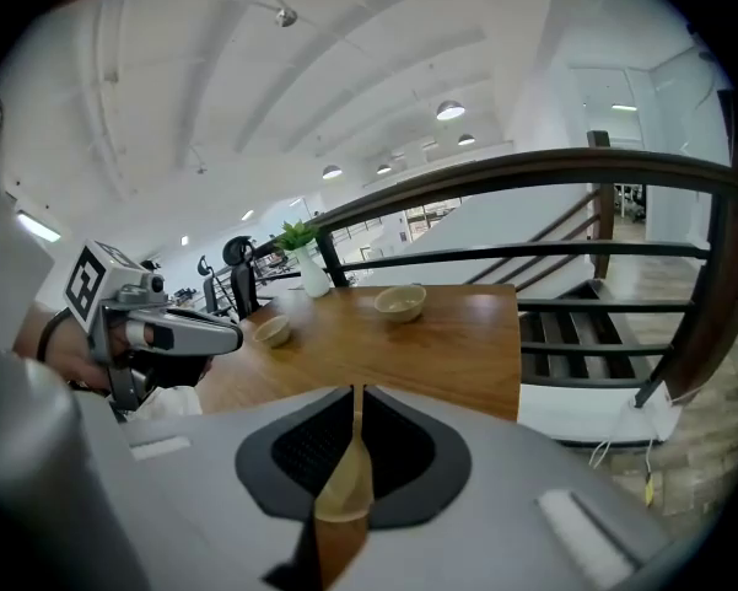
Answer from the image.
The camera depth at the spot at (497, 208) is 1.48 m.
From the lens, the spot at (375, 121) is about 3.90 m away.
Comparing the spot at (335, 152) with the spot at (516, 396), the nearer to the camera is the spot at (516, 396).
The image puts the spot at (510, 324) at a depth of 0.29 m.
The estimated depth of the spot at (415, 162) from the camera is 5.43 m.
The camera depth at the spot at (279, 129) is 3.20 m.
